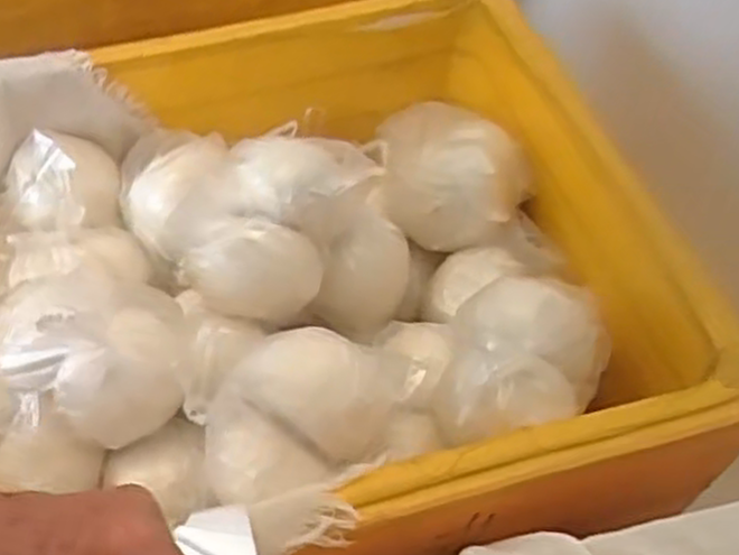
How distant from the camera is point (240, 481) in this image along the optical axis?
514mm

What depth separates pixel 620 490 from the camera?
22.12 inches

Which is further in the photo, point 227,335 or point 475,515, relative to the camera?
point 227,335

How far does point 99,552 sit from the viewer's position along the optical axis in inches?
11.21

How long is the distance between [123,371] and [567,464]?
26.2 centimetres

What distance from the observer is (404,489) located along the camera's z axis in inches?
18.97

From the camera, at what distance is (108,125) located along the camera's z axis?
688 mm

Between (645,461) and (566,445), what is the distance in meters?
0.061

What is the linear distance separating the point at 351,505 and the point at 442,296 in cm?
22.7

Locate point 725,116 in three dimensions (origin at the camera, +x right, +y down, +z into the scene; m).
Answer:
(0.321, -0.146, 0.824)

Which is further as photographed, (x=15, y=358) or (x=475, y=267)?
(x=475, y=267)

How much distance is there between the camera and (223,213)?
1.896 ft

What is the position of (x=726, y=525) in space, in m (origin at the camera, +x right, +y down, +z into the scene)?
(0.183, 0.128, 0.463)

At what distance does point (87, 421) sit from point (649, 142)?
1.977 feet

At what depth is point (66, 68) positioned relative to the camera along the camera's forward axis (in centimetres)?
65.2

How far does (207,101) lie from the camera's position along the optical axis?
2.367 ft

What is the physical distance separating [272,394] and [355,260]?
0.435 feet

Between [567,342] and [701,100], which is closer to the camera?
[567,342]

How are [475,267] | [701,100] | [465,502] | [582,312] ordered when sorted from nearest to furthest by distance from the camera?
[465,502], [582,312], [475,267], [701,100]

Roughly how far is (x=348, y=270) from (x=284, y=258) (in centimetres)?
6.1

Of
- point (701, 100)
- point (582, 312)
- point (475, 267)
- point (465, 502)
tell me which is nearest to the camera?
point (465, 502)

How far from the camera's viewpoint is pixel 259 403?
520 millimetres

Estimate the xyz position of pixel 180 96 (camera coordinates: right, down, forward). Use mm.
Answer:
(-152, -145, 706)
